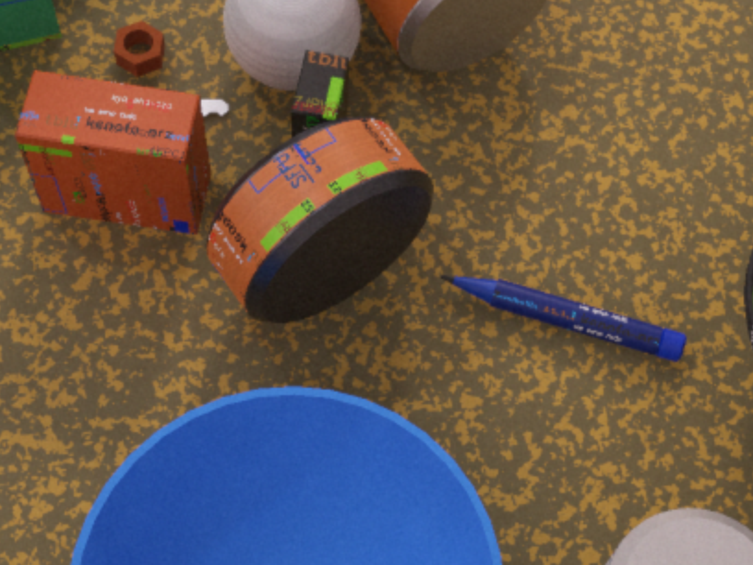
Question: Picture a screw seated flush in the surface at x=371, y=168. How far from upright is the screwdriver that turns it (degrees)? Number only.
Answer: 22

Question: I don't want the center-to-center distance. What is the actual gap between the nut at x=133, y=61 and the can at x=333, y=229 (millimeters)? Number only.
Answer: 100

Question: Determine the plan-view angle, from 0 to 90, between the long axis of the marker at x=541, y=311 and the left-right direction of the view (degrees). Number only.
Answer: 18

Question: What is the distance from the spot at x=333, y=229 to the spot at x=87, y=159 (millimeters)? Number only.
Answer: 102

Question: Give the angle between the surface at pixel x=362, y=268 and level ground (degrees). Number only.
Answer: 90

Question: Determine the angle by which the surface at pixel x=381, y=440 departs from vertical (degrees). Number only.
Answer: 21

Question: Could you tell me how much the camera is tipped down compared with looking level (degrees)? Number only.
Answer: 65

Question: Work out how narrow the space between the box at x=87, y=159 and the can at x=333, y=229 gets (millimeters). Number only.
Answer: 23

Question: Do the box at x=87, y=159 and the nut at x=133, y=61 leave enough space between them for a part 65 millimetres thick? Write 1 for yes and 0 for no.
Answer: 0

